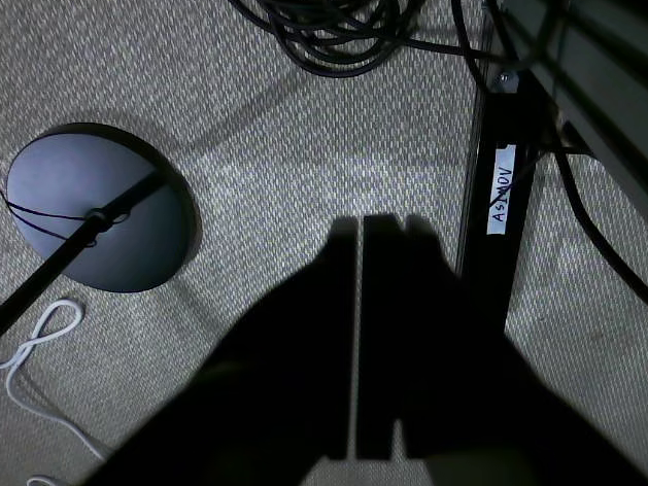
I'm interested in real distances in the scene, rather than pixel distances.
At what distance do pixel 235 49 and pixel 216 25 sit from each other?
0.024 m

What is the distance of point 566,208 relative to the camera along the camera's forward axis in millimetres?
525

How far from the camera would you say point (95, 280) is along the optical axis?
632 mm

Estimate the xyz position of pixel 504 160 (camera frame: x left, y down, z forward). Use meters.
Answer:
(-0.164, -0.075, 0.501)

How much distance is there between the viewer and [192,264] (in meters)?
0.625

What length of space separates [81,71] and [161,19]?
0.091 metres

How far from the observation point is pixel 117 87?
53.7 centimetres

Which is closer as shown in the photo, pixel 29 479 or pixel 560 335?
pixel 560 335

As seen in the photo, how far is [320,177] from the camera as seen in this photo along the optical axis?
55.8 centimetres

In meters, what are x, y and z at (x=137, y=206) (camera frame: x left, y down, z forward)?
(0.183, -0.035, 0.583)

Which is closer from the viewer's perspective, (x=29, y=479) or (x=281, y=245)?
(x=281, y=245)

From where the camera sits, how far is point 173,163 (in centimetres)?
56.7

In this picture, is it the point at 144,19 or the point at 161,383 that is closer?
the point at 144,19

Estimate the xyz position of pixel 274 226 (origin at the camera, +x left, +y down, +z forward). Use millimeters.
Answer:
(49, -16, 591)

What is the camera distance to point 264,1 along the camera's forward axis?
47.6cm

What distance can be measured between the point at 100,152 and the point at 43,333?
0.860ft

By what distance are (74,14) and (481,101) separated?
0.353 meters

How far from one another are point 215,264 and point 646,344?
48.9cm

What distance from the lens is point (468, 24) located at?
1.518 feet

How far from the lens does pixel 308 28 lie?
48.2 cm

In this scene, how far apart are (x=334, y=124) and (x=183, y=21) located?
0.495ft
